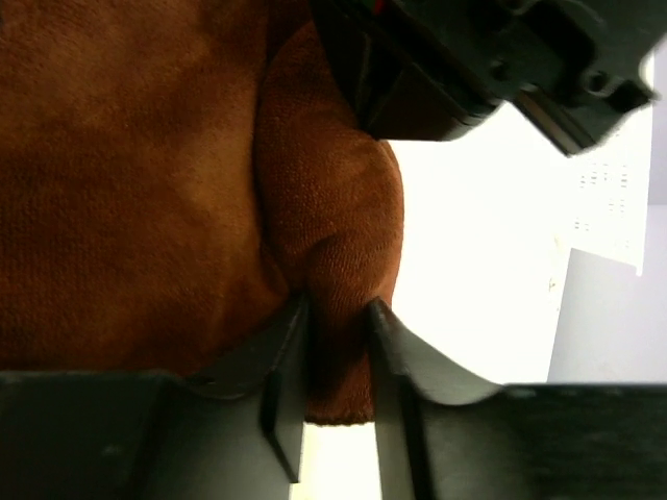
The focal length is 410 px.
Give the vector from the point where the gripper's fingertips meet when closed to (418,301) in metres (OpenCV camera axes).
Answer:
(0.052, 0.012, 0.122)

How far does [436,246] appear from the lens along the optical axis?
289mm

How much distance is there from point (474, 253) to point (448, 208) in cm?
6.5

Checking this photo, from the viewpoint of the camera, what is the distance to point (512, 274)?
43.8 cm

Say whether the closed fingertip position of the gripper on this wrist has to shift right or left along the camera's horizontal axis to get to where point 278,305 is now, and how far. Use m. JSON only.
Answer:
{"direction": "left", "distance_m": 0.021}

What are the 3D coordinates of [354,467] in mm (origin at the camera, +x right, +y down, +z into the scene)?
(7, 116, 224)

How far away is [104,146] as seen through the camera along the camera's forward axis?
101 millimetres

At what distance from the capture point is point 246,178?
0.445ft

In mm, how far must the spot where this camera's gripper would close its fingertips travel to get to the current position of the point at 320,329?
18

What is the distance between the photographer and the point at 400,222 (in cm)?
14.5

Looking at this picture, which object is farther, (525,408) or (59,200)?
(59,200)

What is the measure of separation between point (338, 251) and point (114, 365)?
0.233ft

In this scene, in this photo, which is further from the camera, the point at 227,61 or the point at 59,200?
the point at 227,61

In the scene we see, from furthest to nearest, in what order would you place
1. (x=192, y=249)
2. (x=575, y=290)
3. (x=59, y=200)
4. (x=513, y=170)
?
1. (x=575, y=290)
2. (x=513, y=170)
3. (x=192, y=249)
4. (x=59, y=200)

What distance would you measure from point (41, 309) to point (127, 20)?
72mm

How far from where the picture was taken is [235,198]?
0.428 ft

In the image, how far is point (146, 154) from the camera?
4.24 inches

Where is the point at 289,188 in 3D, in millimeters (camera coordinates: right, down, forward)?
(-17, -23, 135)

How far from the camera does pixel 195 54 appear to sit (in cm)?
12.2

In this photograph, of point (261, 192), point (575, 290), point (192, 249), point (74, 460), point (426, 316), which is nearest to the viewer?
point (74, 460)

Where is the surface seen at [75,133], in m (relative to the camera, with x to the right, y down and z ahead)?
(-0.063, -0.029, 0.096)

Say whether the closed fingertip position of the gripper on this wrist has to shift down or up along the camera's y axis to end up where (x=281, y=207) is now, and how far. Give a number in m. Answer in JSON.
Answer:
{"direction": "up", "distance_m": 0.034}

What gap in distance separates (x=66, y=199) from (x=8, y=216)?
11 mm

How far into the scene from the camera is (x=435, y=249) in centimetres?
28.8

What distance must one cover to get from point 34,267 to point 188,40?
76mm

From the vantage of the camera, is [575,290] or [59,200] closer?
[59,200]

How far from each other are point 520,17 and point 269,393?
78mm
